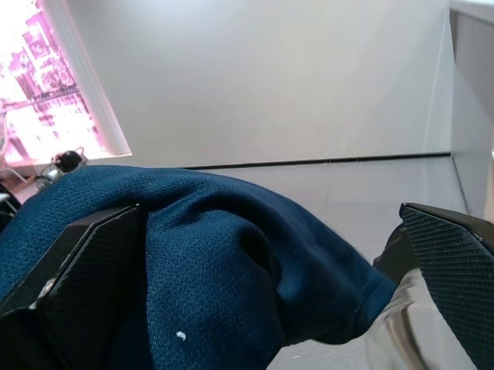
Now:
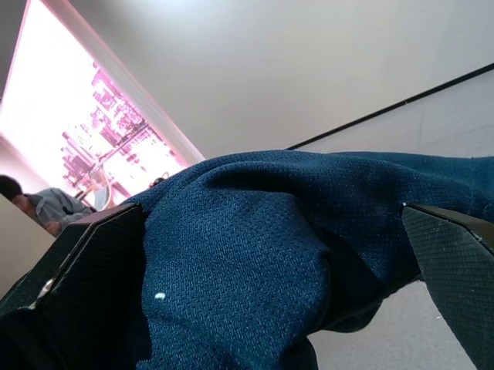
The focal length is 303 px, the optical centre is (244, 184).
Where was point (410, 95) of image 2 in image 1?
[331, 157]
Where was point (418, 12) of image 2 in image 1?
[357, 93]
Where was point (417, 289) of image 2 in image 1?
hidden
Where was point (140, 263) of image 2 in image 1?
on the gripper
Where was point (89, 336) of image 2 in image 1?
on the gripper
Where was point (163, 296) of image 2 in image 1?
moved
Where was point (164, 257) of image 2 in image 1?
on the gripper
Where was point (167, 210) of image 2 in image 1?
on the gripper
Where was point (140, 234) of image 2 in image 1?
on the gripper
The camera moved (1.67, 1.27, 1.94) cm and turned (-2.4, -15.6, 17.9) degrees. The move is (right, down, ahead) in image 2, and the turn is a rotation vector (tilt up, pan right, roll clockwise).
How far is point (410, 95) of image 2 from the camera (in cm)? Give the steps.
Same point in image 1: (331, 157)
Lens distortion: small
Corrected for the turn = (331, 157) rotated by (2.4, 15.6, -17.9) degrees = (413, 97)
Parallax in x = 413 - 410 = 3 px, too small to triangulate
Depth by eye ~ 162.5 cm
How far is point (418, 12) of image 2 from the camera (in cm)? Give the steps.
Same point in image 1: (357, 93)
Lens distortion: small
Corrected for the turn = (357, 93) rotated by (2.4, 15.6, -17.9) degrees = (422, 16)
Parallax in x = 422 - 418 = 4 px, too small to triangulate
Depth by eye ~ 134.3 cm
